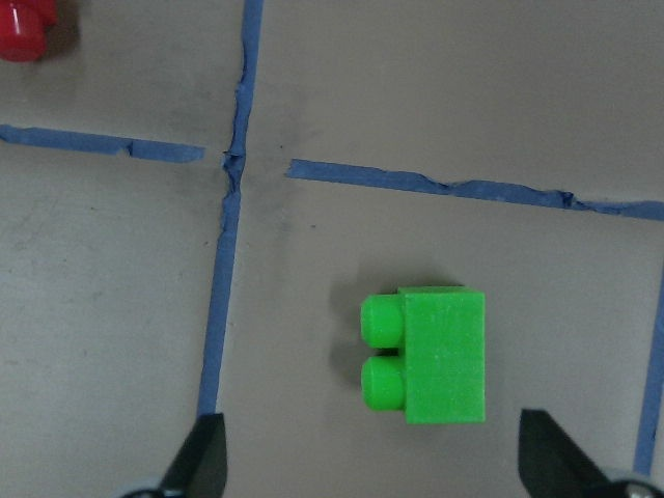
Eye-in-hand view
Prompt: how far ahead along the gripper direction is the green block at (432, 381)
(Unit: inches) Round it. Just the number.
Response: 3

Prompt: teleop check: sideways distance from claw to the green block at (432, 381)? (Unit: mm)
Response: 34 right

